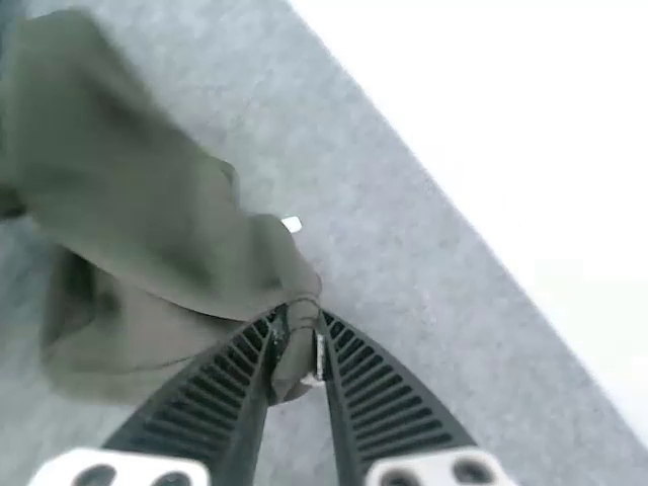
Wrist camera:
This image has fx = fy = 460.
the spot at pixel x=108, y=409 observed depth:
30 centimetres
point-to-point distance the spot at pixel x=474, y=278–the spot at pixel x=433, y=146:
15 centimetres
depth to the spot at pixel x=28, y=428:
29 centimetres
